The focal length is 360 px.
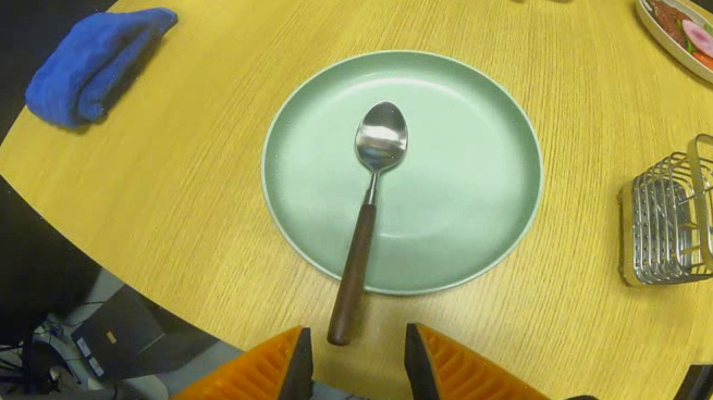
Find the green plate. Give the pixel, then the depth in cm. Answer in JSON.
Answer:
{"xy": [486, 146], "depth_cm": 26.1}

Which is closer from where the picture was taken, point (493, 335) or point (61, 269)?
point (493, 335)

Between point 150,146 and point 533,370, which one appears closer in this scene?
point 533,370

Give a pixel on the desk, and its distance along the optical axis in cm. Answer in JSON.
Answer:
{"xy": [193, 146], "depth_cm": 29.7}

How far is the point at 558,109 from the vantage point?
0.278 meters

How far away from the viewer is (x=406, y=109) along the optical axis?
28.0 cm

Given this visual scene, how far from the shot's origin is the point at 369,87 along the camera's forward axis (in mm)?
287

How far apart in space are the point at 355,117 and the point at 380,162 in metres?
0.052

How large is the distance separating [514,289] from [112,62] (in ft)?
1.502

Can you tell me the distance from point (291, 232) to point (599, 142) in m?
0.274

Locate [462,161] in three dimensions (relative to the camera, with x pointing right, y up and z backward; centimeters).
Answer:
(8.0, 3.3, -26.1)

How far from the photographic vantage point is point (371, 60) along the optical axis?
277 mm

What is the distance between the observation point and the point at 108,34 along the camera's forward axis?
285 millimetres

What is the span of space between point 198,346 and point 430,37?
1027 millimetres

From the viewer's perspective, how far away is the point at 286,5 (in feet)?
1.205

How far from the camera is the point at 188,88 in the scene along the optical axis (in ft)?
1.076

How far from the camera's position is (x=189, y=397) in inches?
3.37

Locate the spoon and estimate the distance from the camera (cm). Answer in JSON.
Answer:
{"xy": [368, 217], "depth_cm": 22.6}

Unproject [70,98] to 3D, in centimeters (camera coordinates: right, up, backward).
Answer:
(-30.5, 12.3, -27.4)

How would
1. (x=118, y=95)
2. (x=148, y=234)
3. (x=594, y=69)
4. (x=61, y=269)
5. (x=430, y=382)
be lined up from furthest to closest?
(x=61, y=269)
(x=118, y=95)
(x=594, y=69)
(x=148, y=234)
(x=430, y=382)

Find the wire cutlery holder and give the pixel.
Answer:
(675, 217)
